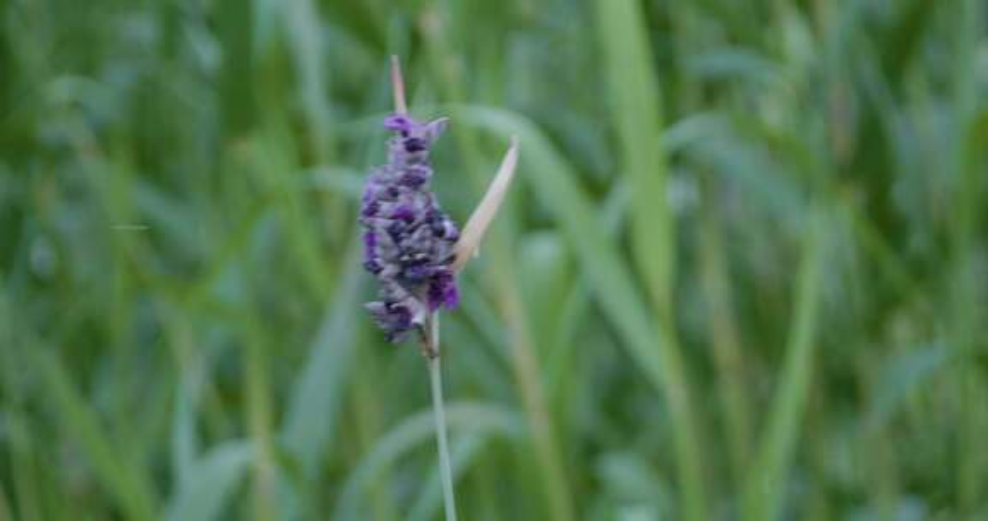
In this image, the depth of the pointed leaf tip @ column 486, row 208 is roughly 81.3 cm.
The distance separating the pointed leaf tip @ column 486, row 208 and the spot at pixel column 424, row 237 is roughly 3.1 cm.
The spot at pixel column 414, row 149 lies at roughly 79.6 cm from the camera.
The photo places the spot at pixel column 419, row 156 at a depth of 79.7 cm.
